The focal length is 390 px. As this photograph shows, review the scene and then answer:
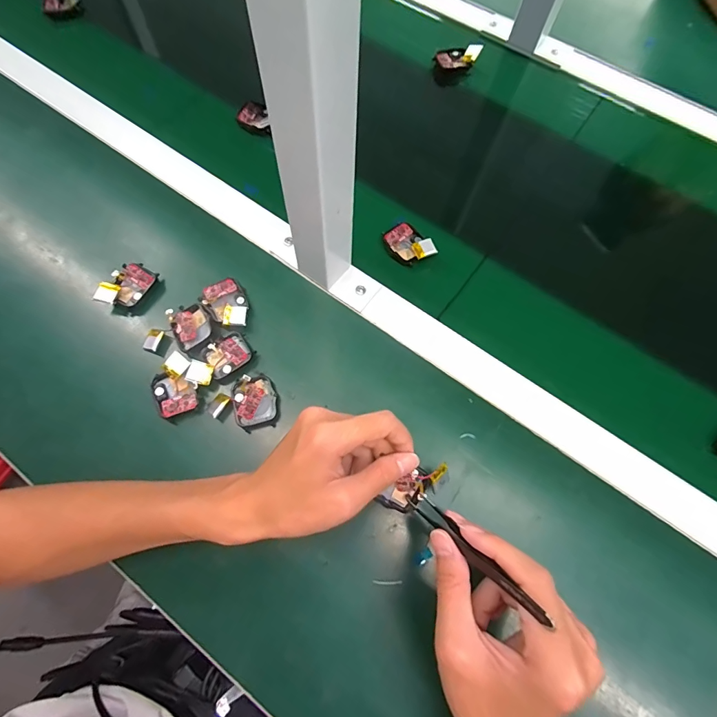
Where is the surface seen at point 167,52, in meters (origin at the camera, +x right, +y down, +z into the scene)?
(-0.593, -0.951, 1.195)

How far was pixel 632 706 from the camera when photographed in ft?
0.958

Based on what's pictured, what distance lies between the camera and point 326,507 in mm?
259

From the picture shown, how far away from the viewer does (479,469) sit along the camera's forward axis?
0.343 metres

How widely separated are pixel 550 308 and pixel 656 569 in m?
0.235

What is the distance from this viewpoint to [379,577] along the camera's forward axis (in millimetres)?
312

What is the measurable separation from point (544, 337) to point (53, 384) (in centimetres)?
46.8

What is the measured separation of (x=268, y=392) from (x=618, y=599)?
33.4cm

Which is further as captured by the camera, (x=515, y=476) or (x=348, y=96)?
(x=515, y=476)

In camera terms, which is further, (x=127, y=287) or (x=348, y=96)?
(x=127, y=287)

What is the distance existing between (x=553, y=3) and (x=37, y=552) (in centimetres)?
74.4

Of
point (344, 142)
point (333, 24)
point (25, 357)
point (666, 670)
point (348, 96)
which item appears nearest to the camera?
point (333, 24)

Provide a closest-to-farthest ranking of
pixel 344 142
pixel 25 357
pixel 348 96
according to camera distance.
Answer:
pixel 348 96
pixel 344 142
pixel 25 357

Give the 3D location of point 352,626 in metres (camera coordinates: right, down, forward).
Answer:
(-0.005, 0.208, 0.301)

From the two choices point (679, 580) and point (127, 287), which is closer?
point (679, 580)

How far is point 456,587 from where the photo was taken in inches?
9.63

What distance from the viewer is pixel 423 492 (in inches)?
12.20

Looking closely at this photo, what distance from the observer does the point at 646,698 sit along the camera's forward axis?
0.296 metres

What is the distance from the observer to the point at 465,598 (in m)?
0.242

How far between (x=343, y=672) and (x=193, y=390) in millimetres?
253

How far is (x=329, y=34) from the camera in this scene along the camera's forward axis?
18.5 cm

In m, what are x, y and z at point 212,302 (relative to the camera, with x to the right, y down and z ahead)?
(-0.142, -0.054, 0.375)

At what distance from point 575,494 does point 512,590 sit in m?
0.147
